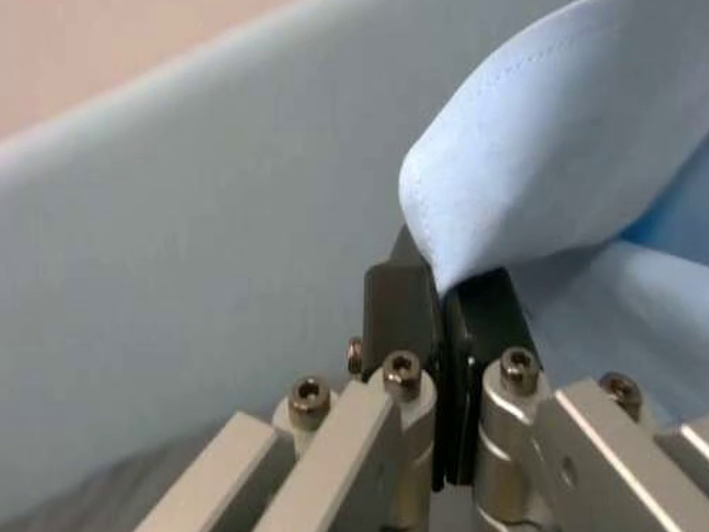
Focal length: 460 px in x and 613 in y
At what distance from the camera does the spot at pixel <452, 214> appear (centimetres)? 11.9 cm
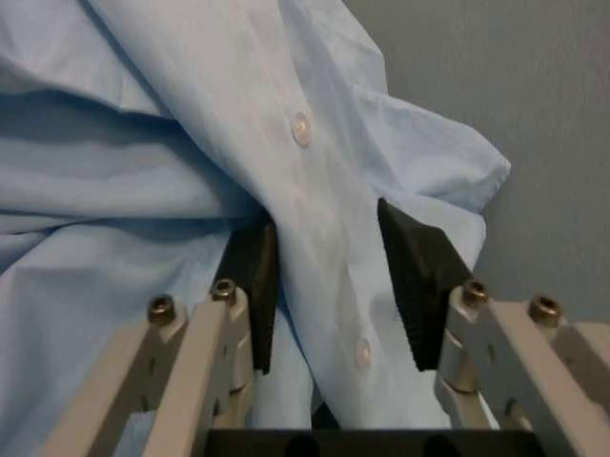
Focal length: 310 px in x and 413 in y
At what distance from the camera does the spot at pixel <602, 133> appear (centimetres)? 30.6 cm
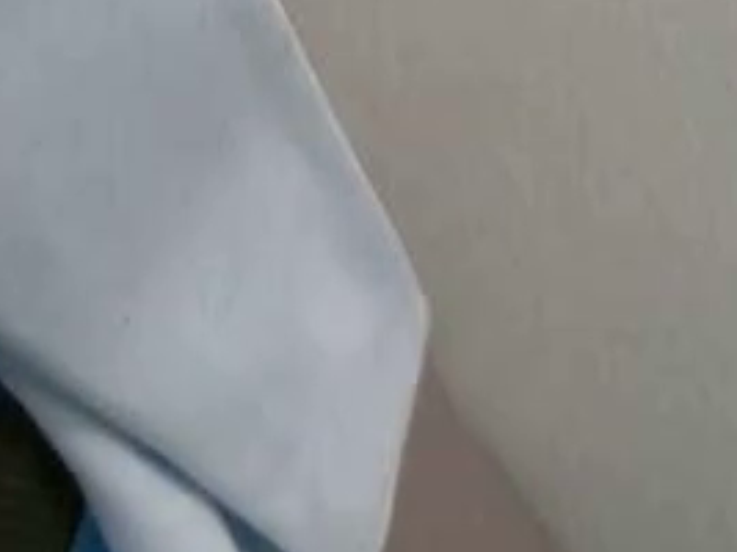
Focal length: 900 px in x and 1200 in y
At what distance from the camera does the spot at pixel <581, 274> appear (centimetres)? 45.1 cm
